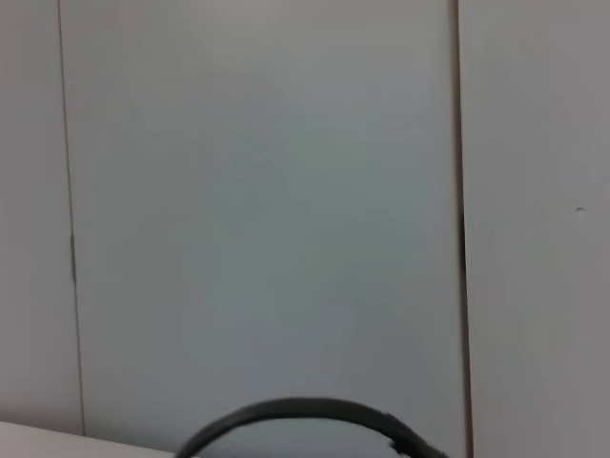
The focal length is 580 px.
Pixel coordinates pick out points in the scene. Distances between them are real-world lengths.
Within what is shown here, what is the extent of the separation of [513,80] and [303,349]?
10.04 inches

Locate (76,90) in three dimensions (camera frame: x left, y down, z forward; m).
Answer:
(0.229, -0.137, 0.569)

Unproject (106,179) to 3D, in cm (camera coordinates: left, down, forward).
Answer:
(19.8, -4.9, 56.1)

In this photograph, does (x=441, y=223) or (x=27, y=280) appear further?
(x=27, y=280)

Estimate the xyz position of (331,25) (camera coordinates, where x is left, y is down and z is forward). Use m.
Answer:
(-0.015, -0.156, 0.442)

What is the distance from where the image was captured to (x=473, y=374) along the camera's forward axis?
1.331ft

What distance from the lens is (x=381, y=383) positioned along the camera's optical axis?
1.440ft

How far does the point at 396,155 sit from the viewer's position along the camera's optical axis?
1.390 feet

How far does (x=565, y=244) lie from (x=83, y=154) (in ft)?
1.452

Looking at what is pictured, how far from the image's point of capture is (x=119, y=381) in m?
0.568

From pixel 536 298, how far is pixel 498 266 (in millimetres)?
31

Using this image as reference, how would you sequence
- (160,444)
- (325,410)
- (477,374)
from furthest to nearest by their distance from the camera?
(160,444) → (325,410) → (477,374)

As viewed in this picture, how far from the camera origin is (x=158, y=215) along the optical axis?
53.5 cm

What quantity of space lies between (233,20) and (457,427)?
364 millimetres

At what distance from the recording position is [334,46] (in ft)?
1.451

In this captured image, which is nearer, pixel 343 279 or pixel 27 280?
pixel 343 279

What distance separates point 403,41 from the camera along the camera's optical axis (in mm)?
417

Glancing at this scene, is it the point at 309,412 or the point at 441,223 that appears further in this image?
the point at 309,412

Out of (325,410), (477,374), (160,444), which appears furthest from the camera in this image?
(160,444)

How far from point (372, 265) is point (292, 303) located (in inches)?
3.09

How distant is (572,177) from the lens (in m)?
0.370

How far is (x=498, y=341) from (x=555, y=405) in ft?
0.172

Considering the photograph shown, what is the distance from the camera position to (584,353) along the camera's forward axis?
0.372 meters
